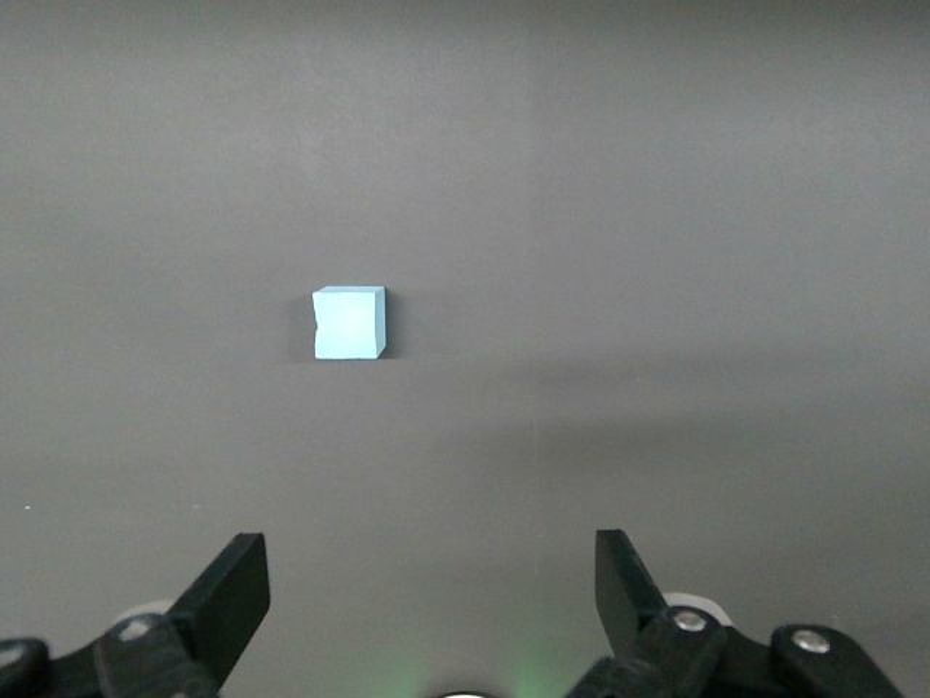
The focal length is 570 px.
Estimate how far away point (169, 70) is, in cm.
52.8
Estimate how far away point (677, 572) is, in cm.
65.7
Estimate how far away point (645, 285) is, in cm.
57.9
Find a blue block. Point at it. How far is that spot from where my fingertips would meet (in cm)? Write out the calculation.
Where the fingertips would meet: at (434, 568), depth: about 16.4 cm
Blue block: at (350, 311), depth: about 53.1 cm
Ahead = object depth - fingertip depth = 53.1 - 16.4 = 36.7 cm
Right of the fingertips: about -10.1 cm
Down from the fingertips: about -10.3 cm
Straight-line distance = sqrt(ahead^2 + right^2 + down^2) = sqrt(36.7^2 + (-10.1)^2 + (-10.3)^2) = 39.4 cm
